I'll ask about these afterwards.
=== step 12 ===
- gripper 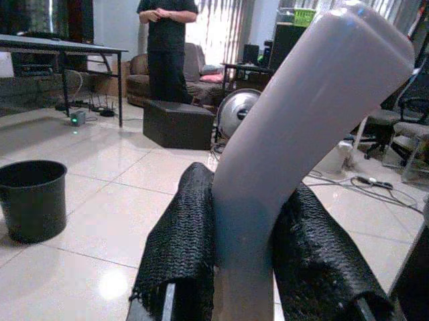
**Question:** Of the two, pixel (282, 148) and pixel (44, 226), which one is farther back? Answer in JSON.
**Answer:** {"estimate": "pixel (44, 226)"}

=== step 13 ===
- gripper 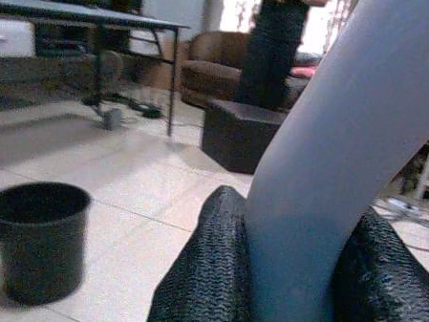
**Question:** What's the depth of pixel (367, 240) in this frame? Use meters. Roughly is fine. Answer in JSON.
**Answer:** {"estimate_m": 0.07}

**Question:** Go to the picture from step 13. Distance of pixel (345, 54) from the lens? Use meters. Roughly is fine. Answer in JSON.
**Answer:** {"estimate_m": 0.07}

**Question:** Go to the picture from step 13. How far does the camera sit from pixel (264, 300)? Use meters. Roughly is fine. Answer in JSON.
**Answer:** {"estimate_m": 0.07}

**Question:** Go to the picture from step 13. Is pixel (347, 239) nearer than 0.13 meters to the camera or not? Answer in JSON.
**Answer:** {"estimate": true}

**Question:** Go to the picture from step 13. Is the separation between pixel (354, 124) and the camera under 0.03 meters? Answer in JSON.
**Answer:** {"estimate": false}

